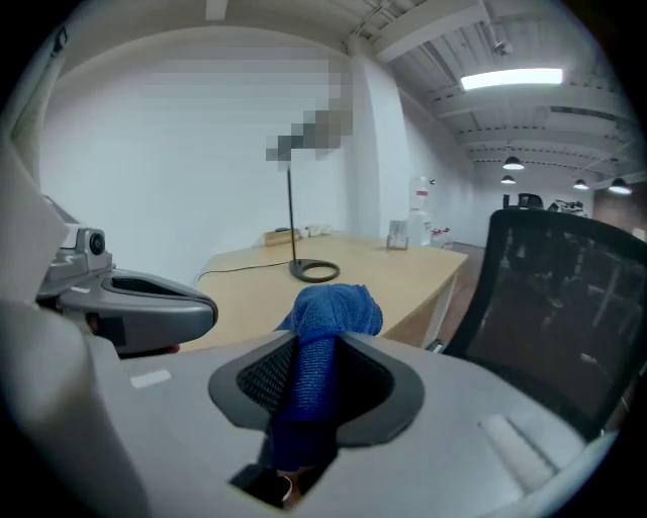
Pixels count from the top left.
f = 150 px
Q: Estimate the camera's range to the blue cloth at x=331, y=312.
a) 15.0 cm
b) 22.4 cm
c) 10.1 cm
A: c)
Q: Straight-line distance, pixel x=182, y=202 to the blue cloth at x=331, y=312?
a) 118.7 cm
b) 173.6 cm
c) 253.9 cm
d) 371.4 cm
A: a)
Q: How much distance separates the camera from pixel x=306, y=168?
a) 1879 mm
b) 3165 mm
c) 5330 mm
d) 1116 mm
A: d)
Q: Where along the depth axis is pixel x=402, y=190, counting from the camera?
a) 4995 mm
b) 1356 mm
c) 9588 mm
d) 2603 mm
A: b)
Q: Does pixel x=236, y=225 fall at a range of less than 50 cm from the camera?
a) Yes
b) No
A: b)
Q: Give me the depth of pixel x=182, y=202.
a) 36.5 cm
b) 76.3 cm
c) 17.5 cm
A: b)
